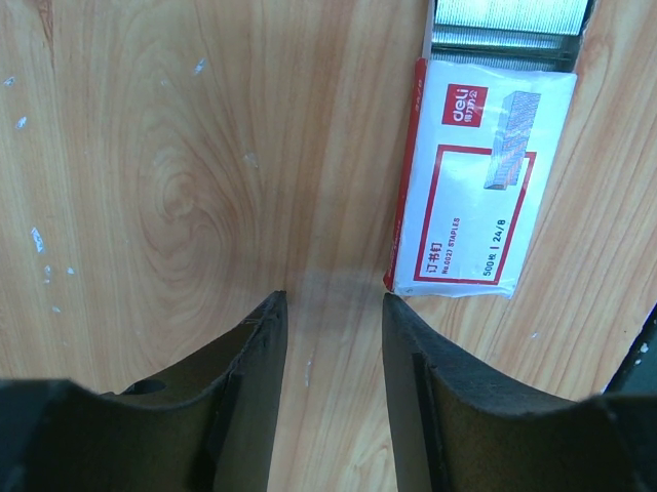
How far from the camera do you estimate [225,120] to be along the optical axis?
0.126 metres

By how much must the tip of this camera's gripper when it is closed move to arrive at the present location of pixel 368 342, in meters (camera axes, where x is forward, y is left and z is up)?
(0.012, -0.013, -0.016)

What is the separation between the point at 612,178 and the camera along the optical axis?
0.132 metres

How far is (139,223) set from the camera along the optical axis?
0.461 ft

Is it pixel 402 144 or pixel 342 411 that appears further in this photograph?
pixel 342 411

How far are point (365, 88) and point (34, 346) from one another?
0.149 metres

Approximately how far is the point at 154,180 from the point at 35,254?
50 millimetres

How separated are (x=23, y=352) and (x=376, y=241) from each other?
5.38 inches

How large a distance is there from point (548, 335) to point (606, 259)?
0.034 metres

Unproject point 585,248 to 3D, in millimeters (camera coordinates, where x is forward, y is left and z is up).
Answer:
(143, -84, -1)

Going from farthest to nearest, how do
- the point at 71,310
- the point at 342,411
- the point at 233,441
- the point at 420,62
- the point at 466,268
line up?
1. the point at 342,411
2. the point at 71,310
3. the point at 466,268
4. the point at 420,62
5. the point at 233,441

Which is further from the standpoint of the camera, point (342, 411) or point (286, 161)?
point (342, 411)

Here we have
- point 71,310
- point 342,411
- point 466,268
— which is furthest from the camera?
point 342,411

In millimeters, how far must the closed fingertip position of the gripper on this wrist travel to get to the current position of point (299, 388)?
45

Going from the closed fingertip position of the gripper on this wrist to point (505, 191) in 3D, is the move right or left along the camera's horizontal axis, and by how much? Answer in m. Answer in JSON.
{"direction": "right", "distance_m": 0.047}

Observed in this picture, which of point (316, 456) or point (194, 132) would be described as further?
point (316, 456)

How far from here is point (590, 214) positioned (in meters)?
0.138

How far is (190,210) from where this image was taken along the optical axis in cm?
13.9

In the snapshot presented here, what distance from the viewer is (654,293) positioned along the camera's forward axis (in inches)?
5.93

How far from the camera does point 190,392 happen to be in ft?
0.232

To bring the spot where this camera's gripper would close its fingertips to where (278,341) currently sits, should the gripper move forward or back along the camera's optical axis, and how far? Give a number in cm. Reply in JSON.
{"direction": "back", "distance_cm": 2.8}

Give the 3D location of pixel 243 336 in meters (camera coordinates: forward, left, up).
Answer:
(0.101, 0.019, -0.021)

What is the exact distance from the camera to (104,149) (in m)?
0.130

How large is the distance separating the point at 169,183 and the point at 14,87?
0.154ft

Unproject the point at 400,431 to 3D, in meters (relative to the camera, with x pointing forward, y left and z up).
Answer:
(0.104, -0.017, -0.044)

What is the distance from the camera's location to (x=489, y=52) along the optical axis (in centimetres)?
10.7

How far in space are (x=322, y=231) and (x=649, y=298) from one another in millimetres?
117
